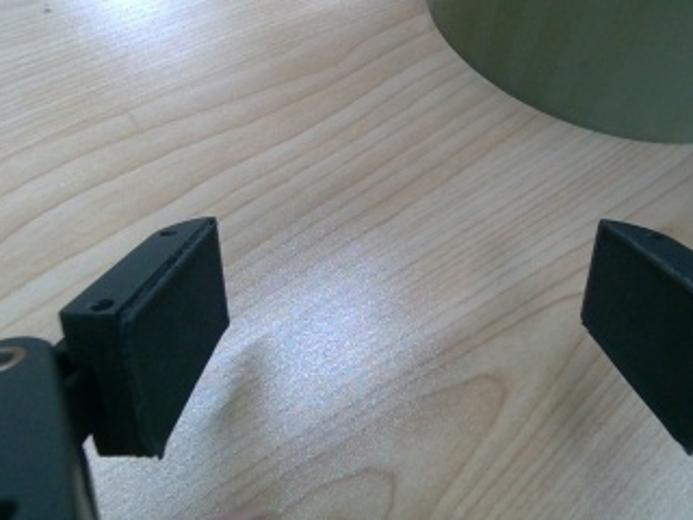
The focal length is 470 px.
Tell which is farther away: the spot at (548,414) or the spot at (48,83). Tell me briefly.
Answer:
Looks like the spot at (48,83).
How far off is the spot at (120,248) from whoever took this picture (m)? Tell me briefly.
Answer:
Somewhere near 0.137 m.
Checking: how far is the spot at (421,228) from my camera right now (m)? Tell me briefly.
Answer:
Estimated at 0.142 m.
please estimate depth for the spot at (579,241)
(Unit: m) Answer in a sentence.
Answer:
The camera is 0.141 m from the spot at (579,241).
